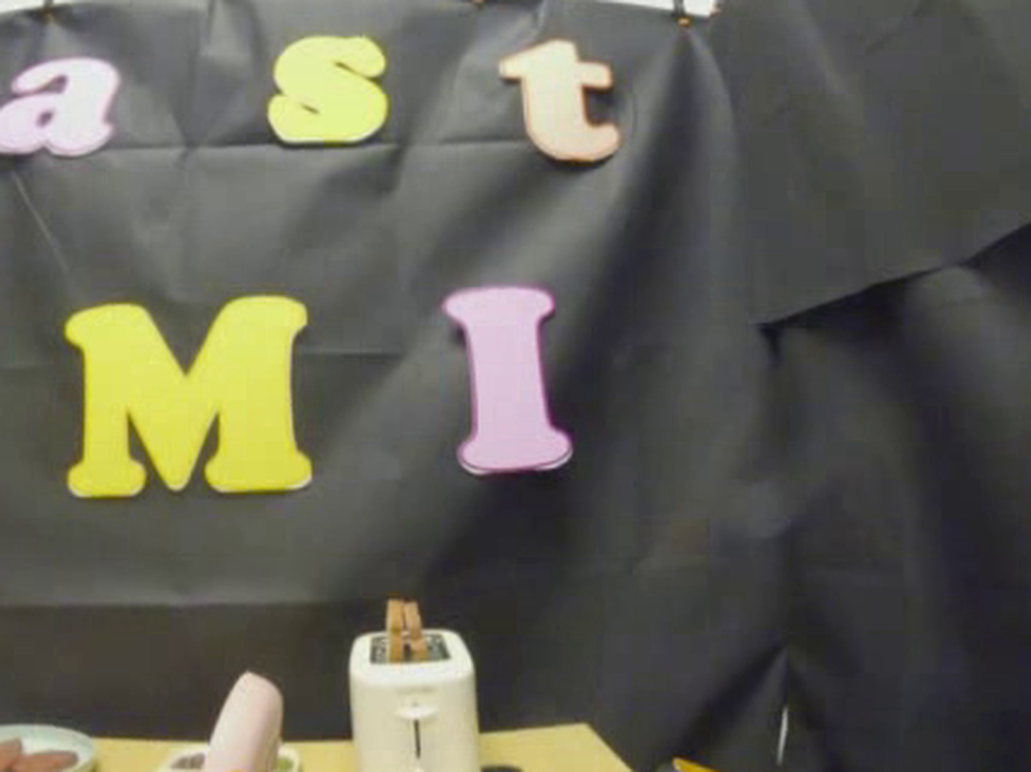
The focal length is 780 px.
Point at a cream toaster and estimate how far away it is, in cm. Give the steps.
Location: (411, 693)
Opposite edges: (353, 722), (476, 714)
Apparent size = √((476 - 353)² + (722 - 714)²) = 123 px
Real size ≈ 11.8 cm
Distance = focal length · real size / apparent size = 780 · 11.8 / 123 = 74.8 cm
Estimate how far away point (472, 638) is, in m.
1.056
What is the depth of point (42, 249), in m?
0.985
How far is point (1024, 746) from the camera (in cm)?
60.5
